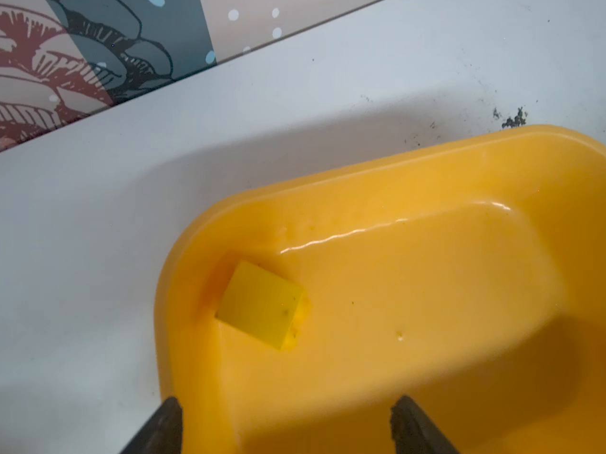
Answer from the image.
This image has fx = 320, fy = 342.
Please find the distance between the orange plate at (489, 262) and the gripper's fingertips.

~181 mm

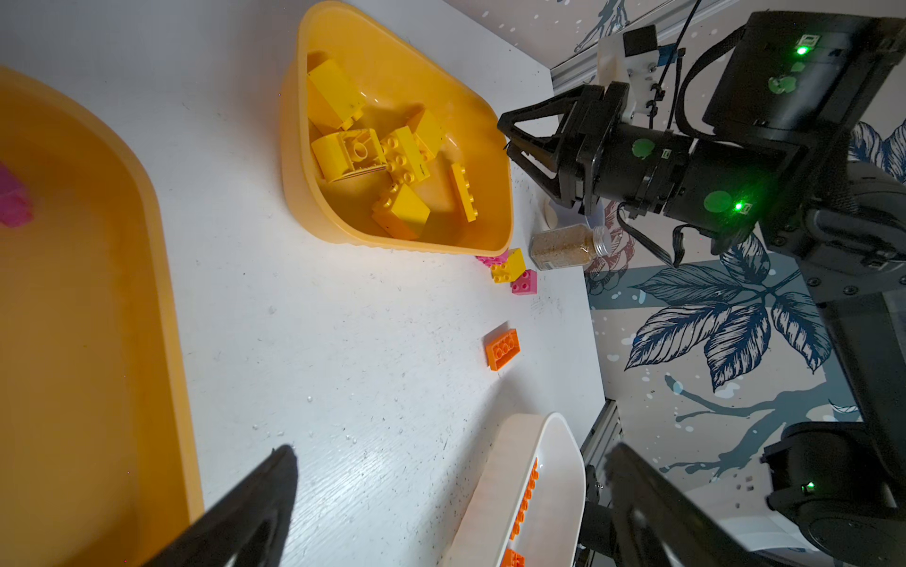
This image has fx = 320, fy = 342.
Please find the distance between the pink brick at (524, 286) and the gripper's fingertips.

~388 mm

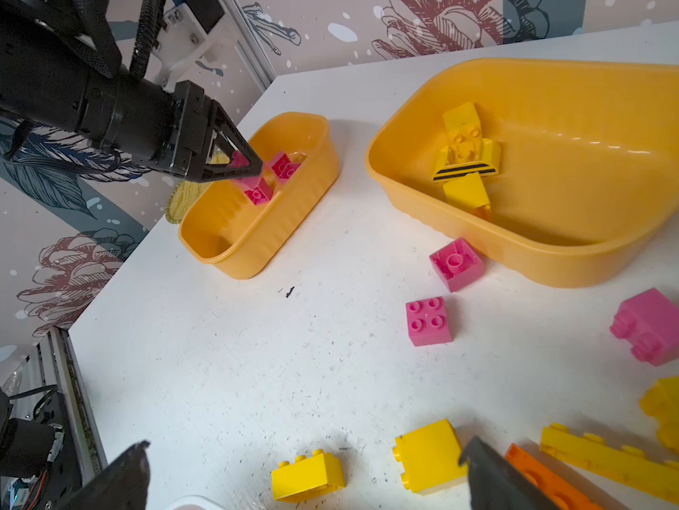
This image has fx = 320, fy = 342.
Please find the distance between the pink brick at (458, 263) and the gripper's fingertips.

~243 mm

